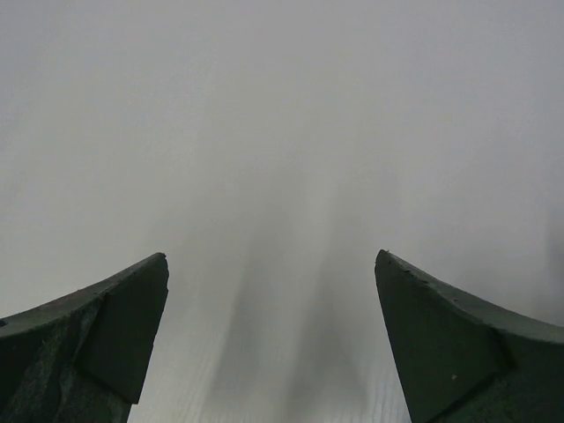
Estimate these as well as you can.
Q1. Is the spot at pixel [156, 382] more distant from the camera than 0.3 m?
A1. No.

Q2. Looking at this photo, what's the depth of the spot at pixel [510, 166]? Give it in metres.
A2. 0.264

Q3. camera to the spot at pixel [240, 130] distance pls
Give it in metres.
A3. 0.285

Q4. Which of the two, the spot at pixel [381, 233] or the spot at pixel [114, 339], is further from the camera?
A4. spot at pixel [381, 233]

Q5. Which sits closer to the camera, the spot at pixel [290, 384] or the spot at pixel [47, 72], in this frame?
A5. spot at pixel [290, 384]

